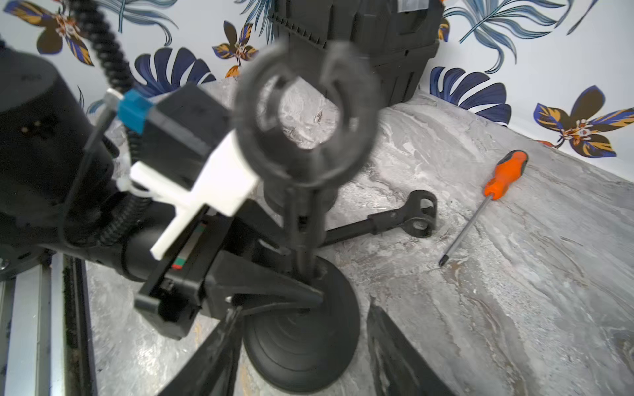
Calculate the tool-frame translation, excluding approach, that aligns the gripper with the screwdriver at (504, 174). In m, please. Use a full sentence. It's 0.295 metres right and 0.037 metres down in the gripper's frame.
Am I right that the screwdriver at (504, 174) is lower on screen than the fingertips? No.
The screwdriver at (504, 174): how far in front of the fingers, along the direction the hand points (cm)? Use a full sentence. Projected onto the approach axis, the distance from the fingertips to the screwdriver at (504, 174) comes to 25.1 centimetres.
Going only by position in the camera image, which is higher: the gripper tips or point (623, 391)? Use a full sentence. In the camera image, the gripper tips appear higher than point (623, 391).
